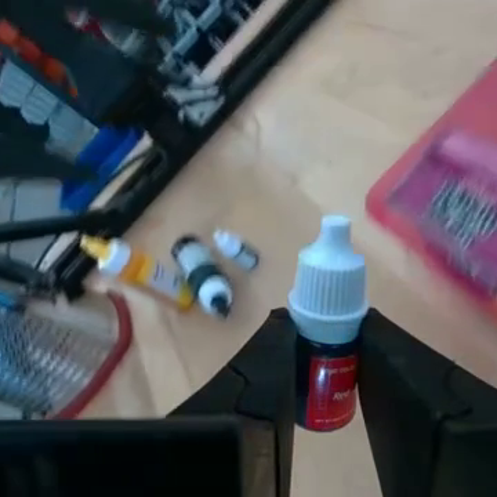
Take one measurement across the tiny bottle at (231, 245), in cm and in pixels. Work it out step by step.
Real size ≈ 5.0 cm
Opposite edges: (214, 232), (256, 266)
Apparent size = √((256 - 214)² + (266 - 232)²) = 54 px
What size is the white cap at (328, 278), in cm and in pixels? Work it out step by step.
Real size ≈ 2.6 cm
Opposite edges: (328, 216), (328, 343)
Apparent size = 343 - 216 = 127 px
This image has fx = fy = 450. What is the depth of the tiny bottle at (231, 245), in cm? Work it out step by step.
Depth = focal length · real size / apparent size = 450 · 5.0 / 54 = 41.7 cm
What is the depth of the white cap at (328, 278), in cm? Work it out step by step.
Depth = focal length · real size / apparent size = 450 · 2.6 / 127 = 9.2 cm
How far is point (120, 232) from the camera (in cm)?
60.9
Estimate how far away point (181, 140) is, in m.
0.582
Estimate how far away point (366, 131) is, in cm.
41.0
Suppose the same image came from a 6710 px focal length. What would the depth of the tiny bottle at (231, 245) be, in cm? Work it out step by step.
Depth = focal length · real size / apparent size = 6710 · 5.0 / 54 = 621.3 cm
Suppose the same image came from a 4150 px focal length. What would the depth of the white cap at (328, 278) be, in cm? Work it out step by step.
Depth = focal length · real size / apparent size = 4150 · 2.6 / 127 = 85.0 cm
